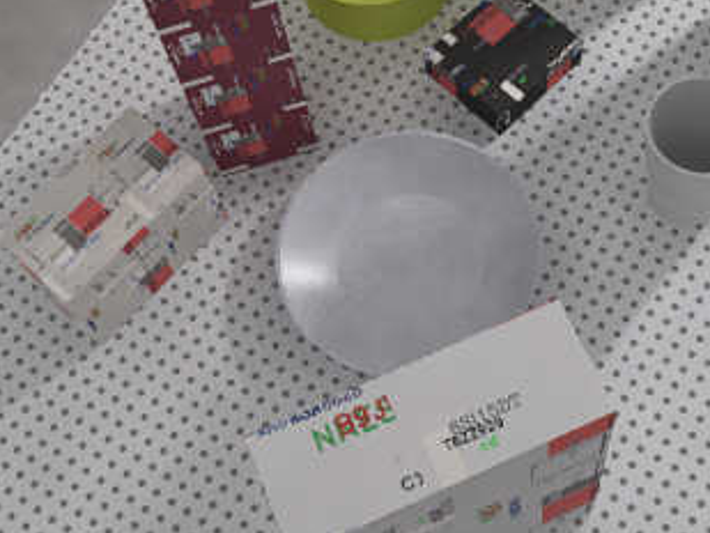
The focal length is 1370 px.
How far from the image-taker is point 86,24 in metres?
1.960

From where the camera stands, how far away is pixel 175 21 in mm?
753

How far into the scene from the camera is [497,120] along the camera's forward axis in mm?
904

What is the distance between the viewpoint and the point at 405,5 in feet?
3.032

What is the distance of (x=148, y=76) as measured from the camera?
96.8 cm

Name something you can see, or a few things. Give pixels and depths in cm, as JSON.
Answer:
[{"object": "box", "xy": [219, 14], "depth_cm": 75.8}]

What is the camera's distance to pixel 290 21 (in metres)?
0.973

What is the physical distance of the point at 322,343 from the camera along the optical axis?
85.6cm

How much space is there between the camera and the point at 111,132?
86.2 centimetres
